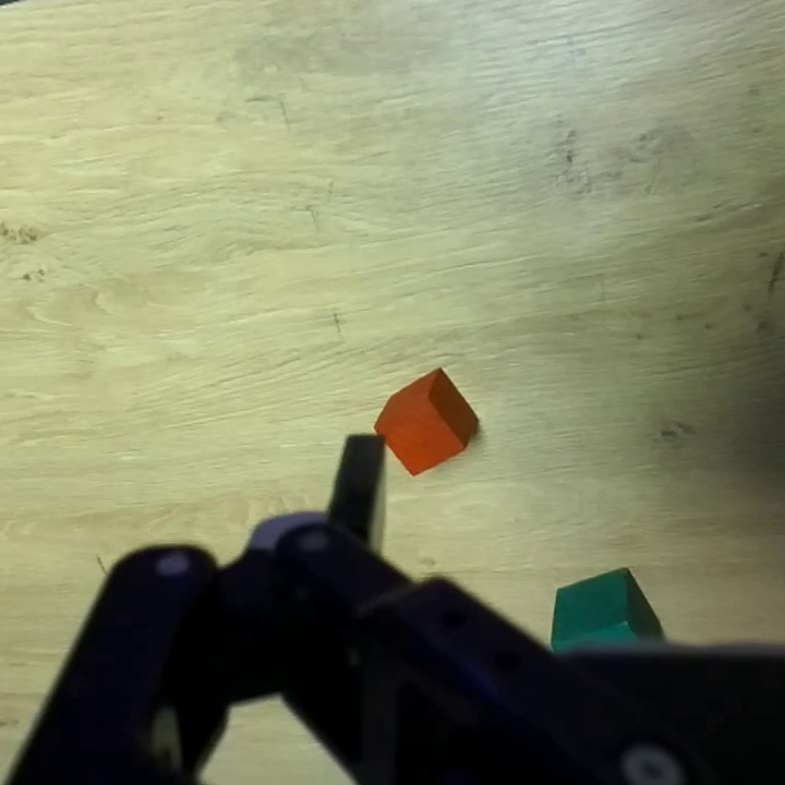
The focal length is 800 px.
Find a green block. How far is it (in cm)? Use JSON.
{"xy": [605, 608], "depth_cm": 48.1}
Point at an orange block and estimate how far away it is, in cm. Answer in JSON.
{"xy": [423, 423], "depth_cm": 44.3}
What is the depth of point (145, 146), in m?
0.443
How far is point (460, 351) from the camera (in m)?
0.461
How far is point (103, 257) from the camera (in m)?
0.480
